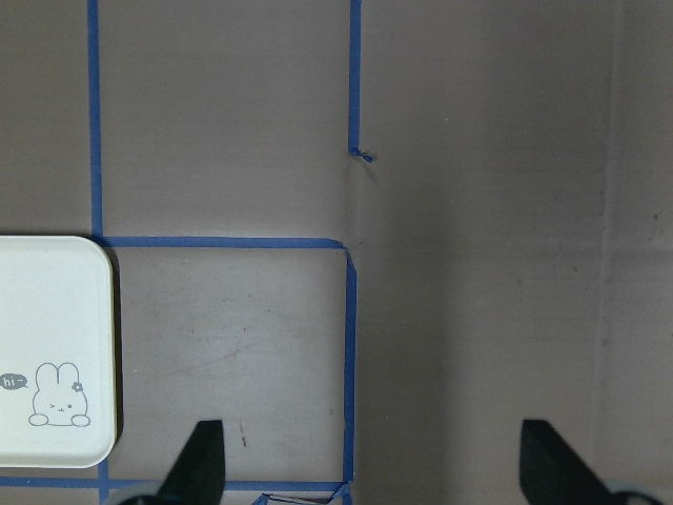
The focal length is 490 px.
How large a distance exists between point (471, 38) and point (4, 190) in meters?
0.459

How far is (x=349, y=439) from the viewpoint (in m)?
0.478

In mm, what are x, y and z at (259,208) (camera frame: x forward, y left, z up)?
(460, 75, 43)

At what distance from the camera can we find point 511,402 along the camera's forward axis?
18.72 inches

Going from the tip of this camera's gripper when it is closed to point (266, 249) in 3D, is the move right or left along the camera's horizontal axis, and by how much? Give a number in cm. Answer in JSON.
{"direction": "left", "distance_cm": 8.1}

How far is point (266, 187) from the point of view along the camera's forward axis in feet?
1.505

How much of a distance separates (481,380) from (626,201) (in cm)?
21.9

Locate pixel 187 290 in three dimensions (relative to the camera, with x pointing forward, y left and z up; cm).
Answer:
(46.6, 14.5, -3.5)

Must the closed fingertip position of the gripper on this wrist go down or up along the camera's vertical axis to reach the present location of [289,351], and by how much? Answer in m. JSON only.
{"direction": "down", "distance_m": 0.037}

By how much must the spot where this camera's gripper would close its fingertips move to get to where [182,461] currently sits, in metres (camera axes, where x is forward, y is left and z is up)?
(-0.040, 0.051, 0.007)

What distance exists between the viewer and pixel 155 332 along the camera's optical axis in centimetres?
46.9

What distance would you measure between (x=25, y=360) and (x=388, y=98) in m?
0.427

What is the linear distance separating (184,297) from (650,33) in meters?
0.501

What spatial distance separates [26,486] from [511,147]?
57.5 centimetres

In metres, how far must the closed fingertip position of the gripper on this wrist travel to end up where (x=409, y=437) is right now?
0.345

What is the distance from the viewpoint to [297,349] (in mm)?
471

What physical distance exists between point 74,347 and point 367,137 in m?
0.344

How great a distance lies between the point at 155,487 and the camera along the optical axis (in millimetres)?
479

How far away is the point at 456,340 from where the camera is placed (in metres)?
0.471

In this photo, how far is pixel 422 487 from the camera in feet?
1.580

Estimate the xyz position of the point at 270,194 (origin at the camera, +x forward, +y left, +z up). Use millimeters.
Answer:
(459, 64, 57)

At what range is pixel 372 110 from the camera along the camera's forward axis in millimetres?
453
